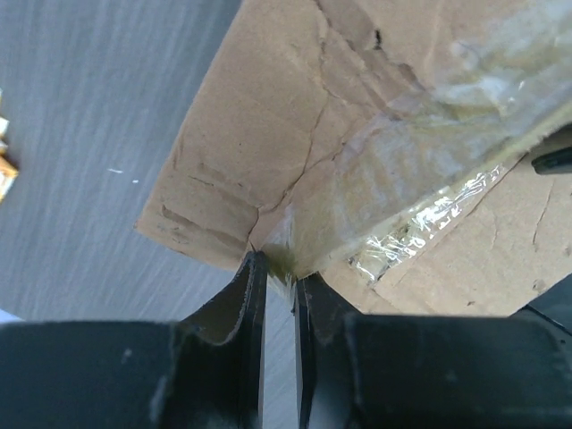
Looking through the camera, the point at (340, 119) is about 5.8 in away.
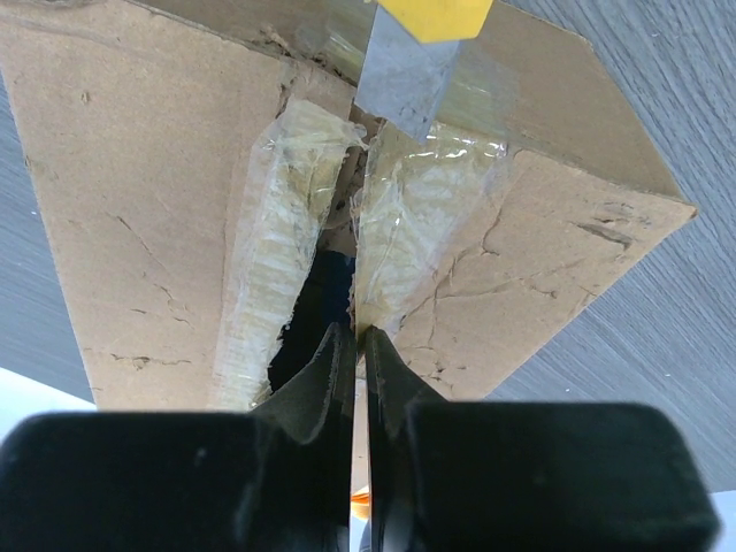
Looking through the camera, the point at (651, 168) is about 4.7 in away.
